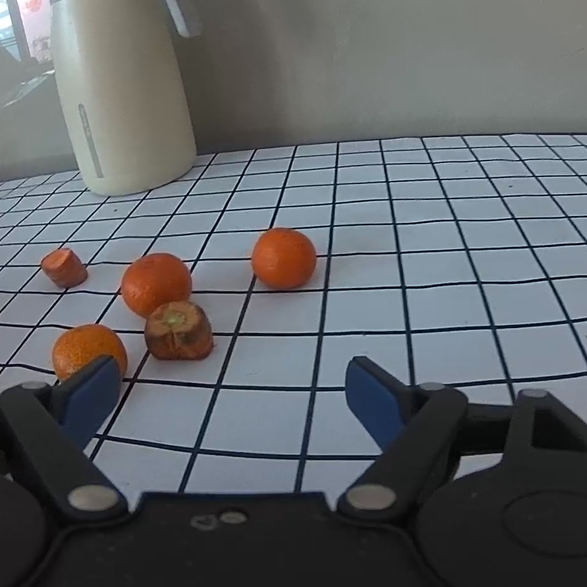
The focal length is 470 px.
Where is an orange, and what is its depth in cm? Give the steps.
Pixel: (282, 252)
Edges: (251, 255), (315, 262)
Apparent size = sqrt((315 - 251)**2 + (262 - 255)**2) = 64 px
True size ~ 3.8 cm
Depth = focal length * true size / apparent size = 470 * 3.8 / 64 = 27.9 cm
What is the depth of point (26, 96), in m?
0.604
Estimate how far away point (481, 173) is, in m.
0.382
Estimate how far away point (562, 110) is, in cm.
44.6
